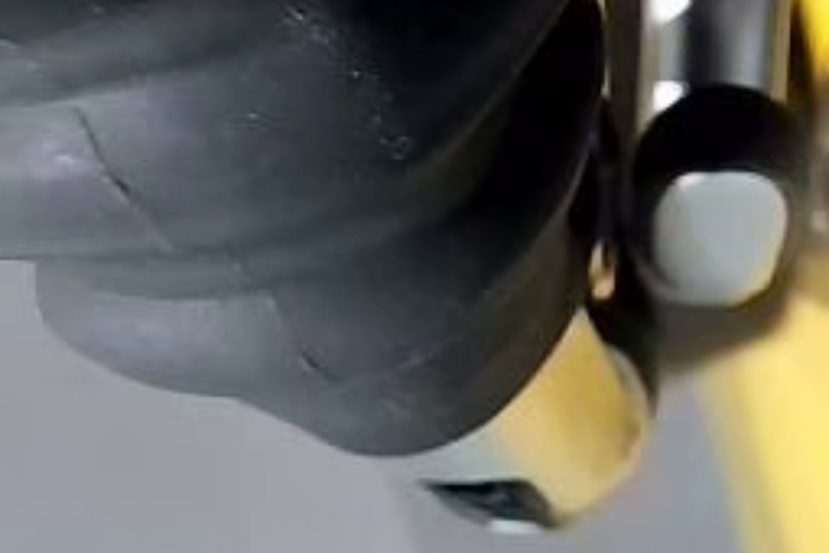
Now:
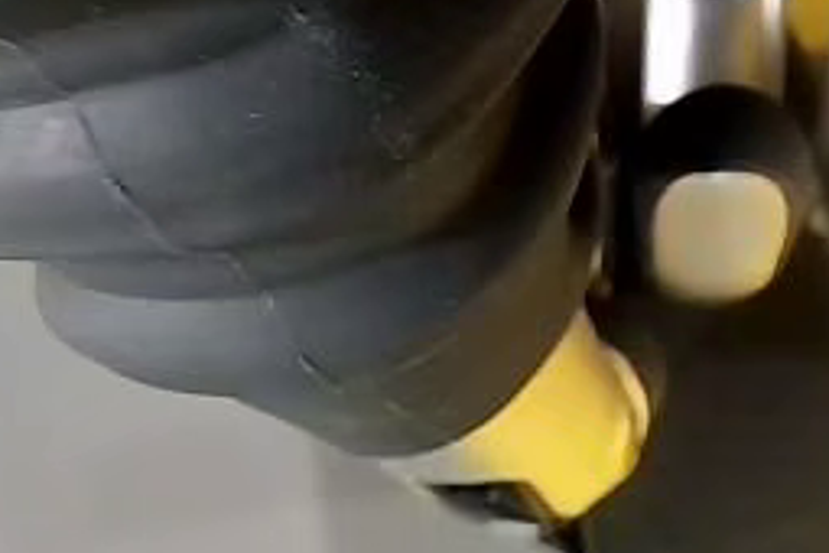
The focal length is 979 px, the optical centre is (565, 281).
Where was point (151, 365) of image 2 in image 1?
on the gripper
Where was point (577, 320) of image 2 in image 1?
on the gripper
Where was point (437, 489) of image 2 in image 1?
on the gripper
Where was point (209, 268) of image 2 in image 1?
on the gripper
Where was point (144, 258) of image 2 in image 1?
on the gripper
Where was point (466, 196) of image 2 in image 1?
on the gripper
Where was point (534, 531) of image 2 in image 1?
on the gripper
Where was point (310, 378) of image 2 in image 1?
on the gripper
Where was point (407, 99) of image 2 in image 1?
on the gripper
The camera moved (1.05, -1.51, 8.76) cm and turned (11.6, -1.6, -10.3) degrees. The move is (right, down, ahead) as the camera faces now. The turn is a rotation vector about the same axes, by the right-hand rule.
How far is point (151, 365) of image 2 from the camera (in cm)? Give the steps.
Same point in image 1: it moves with the camera, so can't triangulate
Depth by eye ≈ 7.2 cm
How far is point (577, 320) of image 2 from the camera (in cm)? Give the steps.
Same point in image 1: it moves with the camera, so can't triangulate
Depth by eye ≈ 9.6 cm
